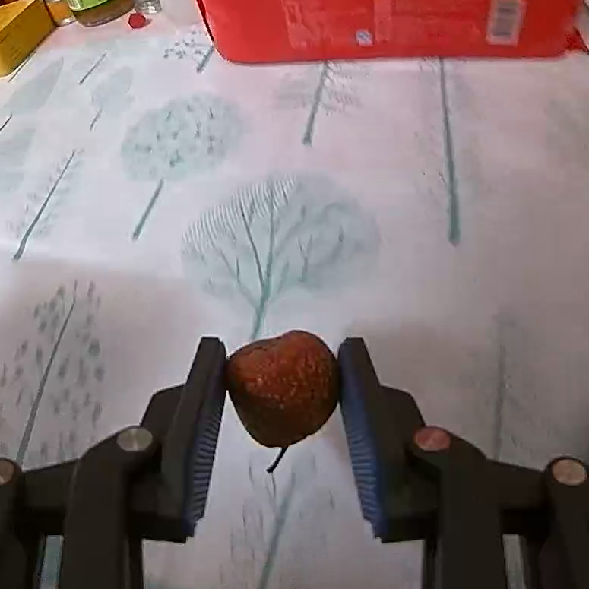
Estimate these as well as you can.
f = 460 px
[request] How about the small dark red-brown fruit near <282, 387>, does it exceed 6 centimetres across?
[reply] No
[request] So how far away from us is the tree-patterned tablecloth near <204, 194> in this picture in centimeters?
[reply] 26.3 centimetres
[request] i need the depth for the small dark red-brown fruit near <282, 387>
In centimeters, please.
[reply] 10.4 centimetres
